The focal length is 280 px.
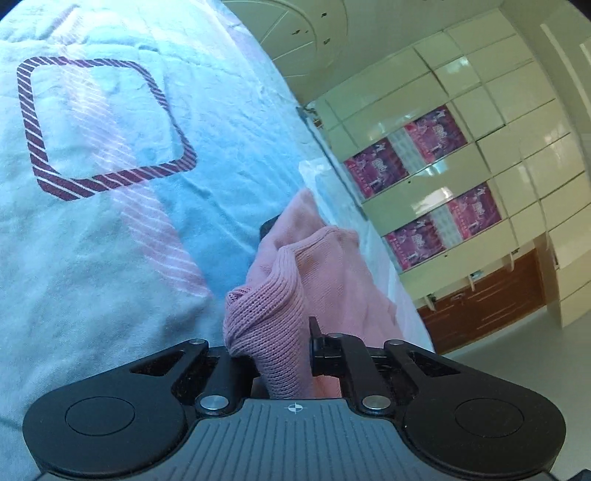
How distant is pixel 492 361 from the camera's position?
8.424 feet

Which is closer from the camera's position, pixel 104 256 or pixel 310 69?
pixel 104 256

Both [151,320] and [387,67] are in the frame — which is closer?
[151,320]

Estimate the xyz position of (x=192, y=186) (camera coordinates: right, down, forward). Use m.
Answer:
(-0.058, -0.040, 0.146)

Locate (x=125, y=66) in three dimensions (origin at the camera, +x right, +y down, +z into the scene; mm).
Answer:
(-116, -129, 127)

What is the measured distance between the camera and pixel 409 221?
232.5cm

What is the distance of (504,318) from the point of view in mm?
2728

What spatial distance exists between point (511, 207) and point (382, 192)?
127.4 centimetres

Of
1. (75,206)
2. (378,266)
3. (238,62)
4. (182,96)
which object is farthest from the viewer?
(378,266)

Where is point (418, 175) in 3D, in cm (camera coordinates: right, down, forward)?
(105.6, -69.6, 215.6)

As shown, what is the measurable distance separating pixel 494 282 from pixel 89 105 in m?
3.536

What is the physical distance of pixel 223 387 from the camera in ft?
0.218

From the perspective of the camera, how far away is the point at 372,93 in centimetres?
201.3

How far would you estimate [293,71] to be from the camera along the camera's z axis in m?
1.373

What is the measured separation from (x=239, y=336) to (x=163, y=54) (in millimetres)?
235

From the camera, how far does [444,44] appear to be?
1596mm

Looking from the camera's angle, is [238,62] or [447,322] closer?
[238,62]

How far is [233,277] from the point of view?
0.145 m

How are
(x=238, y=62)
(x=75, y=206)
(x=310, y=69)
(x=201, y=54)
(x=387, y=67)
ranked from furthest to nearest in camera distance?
(x=387, y=67) > (x=310, y=69) > (x=238, y=62) > (x=201, y=54) > (x=75, y=206)

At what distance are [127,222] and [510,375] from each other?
3496 mm

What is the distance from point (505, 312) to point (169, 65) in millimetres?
3823

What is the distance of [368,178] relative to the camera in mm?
2299

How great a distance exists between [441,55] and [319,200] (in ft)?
8.033
